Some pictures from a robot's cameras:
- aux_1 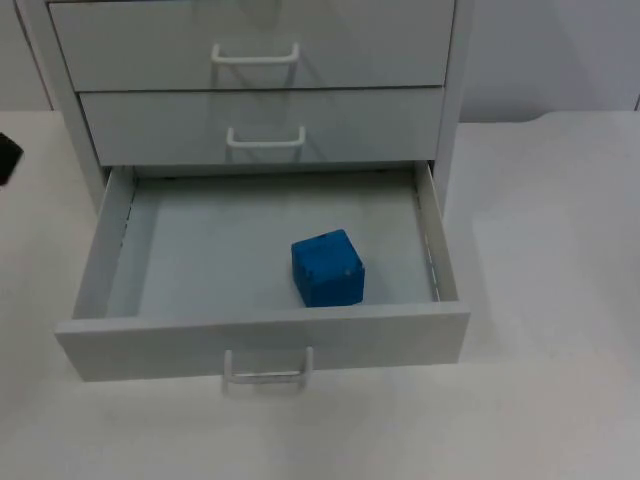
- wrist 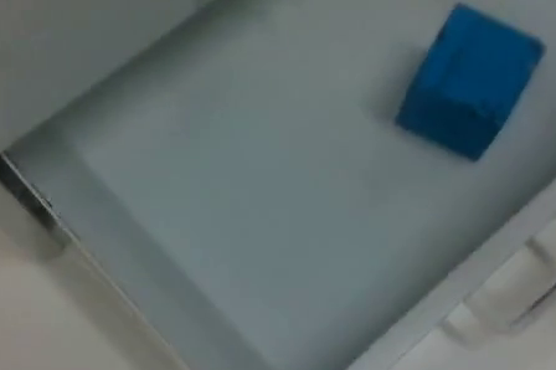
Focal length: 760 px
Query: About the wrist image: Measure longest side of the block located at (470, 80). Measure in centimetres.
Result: It comes to about 6.7 cm.
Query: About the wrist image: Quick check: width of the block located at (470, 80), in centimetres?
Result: About 4.8 cm across.
